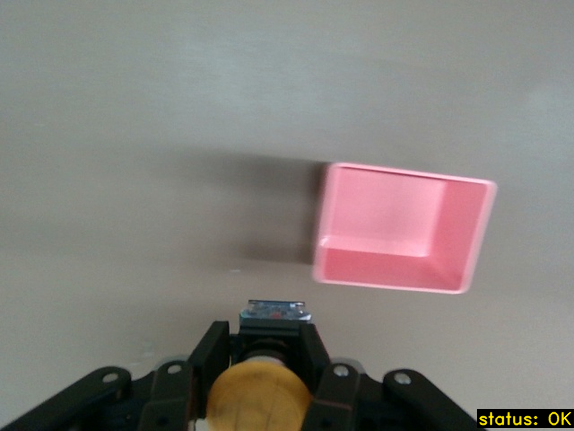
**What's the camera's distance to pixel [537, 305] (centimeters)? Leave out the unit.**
42

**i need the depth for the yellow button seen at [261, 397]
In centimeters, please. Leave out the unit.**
12

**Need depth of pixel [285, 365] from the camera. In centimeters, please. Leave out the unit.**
13

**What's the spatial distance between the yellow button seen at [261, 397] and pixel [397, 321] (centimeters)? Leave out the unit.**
33

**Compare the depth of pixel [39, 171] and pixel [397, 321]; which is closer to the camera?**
pixel [39, 171]

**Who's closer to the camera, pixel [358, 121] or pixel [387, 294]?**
pixel [358, 121]

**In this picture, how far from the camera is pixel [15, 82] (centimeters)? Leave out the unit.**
32

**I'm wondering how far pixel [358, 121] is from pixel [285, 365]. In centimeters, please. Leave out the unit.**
27

